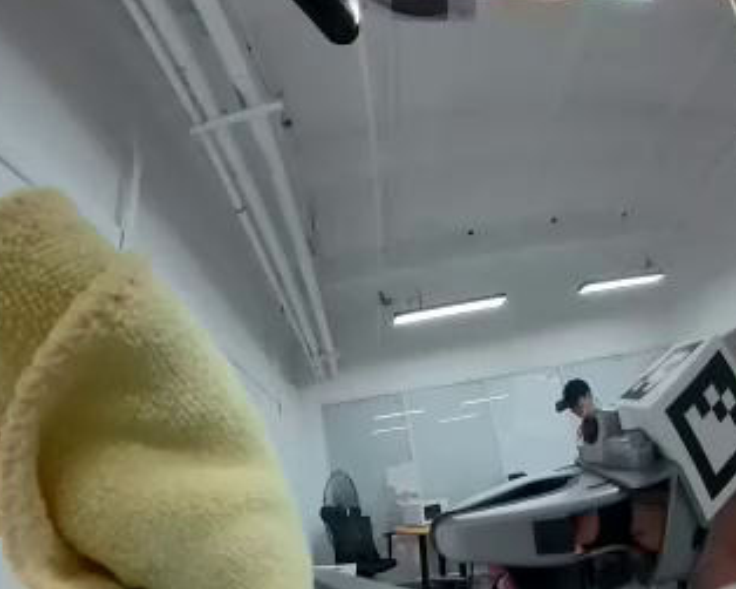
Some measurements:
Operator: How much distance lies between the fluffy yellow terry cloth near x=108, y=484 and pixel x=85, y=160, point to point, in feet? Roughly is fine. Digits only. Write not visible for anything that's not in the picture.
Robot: 4
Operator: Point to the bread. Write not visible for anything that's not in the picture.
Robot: not visible
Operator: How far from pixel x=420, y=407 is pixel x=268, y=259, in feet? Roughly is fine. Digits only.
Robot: 11
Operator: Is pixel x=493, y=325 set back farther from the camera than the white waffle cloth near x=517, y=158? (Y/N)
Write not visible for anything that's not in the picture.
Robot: not visible
